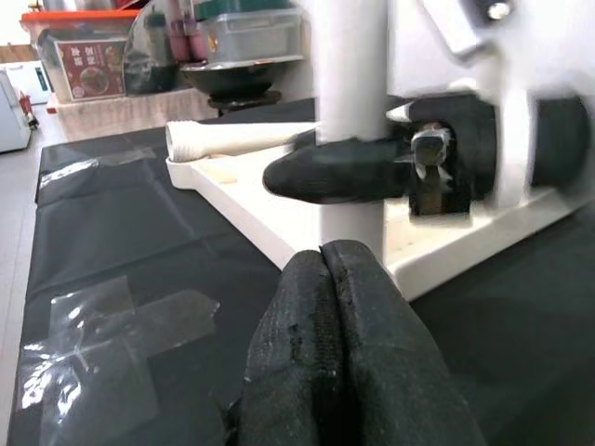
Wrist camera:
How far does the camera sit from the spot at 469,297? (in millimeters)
265 mm
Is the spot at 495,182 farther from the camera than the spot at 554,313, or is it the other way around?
The spot at 554,313
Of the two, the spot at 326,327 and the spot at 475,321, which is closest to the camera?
The spot at 326,327
